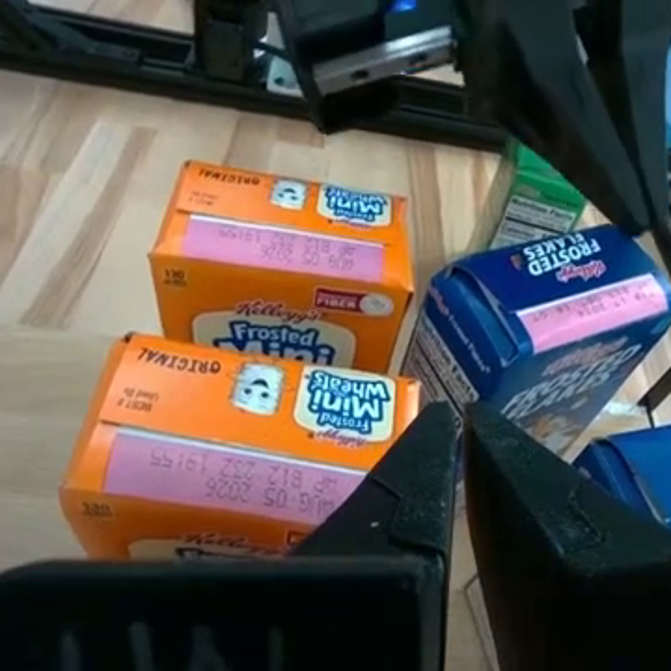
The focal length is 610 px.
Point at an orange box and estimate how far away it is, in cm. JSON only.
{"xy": [280, 258], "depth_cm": 16.8}
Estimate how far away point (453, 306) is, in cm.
18.1
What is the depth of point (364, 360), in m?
0.20
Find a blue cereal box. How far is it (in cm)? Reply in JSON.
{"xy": [550, 310], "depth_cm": 17.6}
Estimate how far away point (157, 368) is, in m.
0.13
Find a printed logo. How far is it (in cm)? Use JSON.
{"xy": [360, 207], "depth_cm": 18.3}
